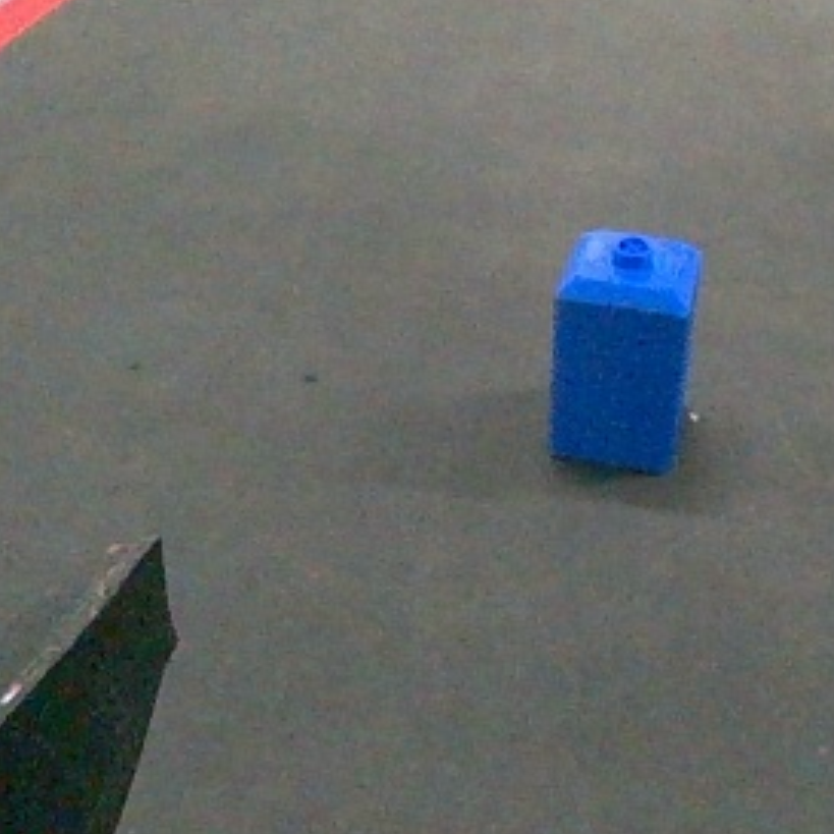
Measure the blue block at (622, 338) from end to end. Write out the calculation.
True size ~ 8.3 cm
Edge pixels: (610, 465), (632, 237)
Apparent size = sqrt((632 - 610)**2 + (465 - 237)**2) = 229 px
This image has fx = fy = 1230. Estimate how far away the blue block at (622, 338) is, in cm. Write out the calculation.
Depth = focal length * true size / apparent size = 1230 * 8.3 / 229 = 44.6 cm
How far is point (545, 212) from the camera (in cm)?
62.0
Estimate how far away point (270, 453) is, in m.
0.45
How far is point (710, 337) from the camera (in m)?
0.52
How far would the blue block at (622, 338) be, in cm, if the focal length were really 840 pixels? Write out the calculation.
Depth = focal length * true size / apparent size = 840 * 8.3 / 229 = 30.4 cm
